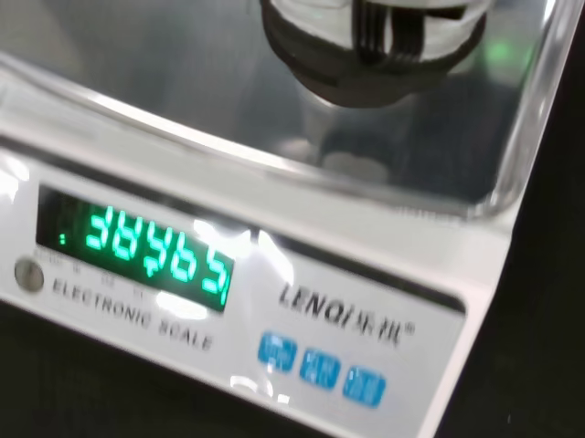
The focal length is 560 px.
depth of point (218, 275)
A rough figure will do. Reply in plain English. I'd say 8in.
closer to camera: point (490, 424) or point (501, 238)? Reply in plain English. The nearer one is point (501, 238).
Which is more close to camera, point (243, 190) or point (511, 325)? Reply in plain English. Going with point (243, 190).
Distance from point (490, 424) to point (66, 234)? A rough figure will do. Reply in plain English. Around 7in.
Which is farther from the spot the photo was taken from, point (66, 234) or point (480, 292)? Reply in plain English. Point (66, 234), by depth.
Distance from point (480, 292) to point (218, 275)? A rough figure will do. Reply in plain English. I'd say 3in.
